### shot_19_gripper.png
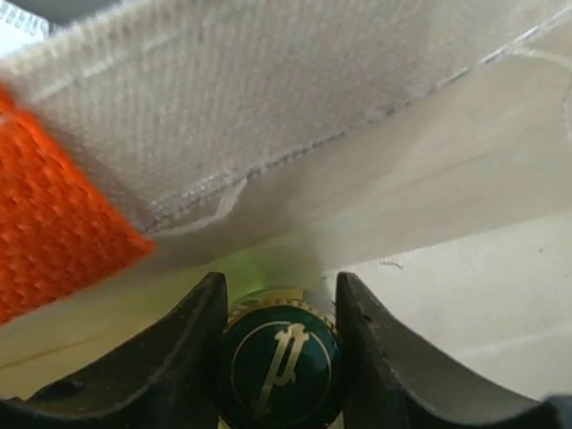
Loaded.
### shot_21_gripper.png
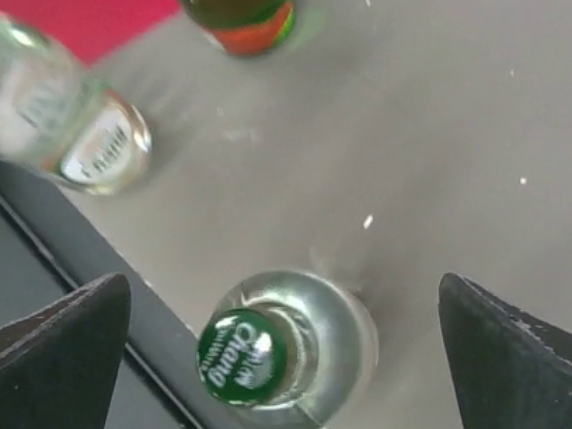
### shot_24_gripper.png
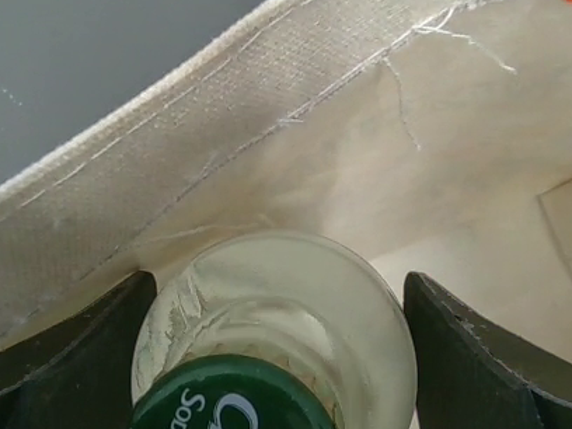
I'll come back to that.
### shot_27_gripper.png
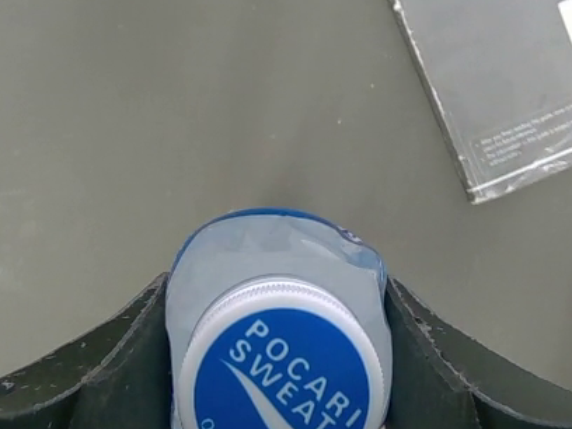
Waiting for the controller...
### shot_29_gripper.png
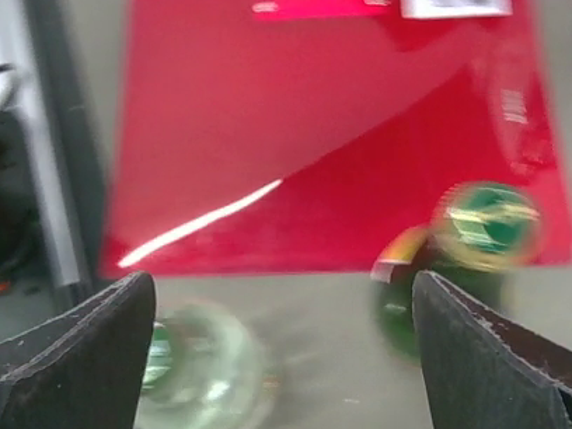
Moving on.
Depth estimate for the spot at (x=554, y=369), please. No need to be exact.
8 centimetres.
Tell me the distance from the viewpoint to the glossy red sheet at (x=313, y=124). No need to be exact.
40 centimetres.
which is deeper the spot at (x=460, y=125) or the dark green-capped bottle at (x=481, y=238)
The spot at (x=460, y=125).
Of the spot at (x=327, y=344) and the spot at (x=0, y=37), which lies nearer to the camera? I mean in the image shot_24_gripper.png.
The spot at (x=327, y=344).
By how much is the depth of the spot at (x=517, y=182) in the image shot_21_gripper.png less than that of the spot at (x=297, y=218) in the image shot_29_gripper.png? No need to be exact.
7 centimetres.
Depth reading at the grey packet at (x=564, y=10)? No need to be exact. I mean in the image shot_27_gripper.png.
30 centimetres.
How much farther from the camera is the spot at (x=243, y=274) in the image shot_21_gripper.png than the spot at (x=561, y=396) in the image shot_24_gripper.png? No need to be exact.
26 centimetres.
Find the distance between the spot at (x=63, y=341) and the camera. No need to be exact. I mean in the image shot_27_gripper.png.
31 centimetres.
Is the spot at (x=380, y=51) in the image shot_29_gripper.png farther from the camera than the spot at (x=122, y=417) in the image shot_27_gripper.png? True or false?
True.
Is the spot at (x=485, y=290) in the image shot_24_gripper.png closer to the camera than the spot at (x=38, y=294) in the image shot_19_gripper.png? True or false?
False.
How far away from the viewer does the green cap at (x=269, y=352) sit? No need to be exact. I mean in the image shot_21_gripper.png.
15 centimetres.
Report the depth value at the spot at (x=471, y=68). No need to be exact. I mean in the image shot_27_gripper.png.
30 centimetres.
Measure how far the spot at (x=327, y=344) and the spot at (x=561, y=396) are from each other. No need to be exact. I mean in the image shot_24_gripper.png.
4 centimetres.
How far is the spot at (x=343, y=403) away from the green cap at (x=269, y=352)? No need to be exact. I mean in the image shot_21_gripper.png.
6 centimetres.
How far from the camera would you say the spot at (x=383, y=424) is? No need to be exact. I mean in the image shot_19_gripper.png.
8 centimetres.
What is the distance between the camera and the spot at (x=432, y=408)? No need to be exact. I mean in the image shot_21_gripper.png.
29 centimetres.
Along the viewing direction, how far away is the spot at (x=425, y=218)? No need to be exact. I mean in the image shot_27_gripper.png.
31 centimetres.
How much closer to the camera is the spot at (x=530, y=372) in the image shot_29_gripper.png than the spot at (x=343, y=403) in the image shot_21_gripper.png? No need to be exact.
11 centimetres.
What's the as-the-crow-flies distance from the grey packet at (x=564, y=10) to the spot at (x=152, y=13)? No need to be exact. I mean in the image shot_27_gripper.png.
23 centimetres.
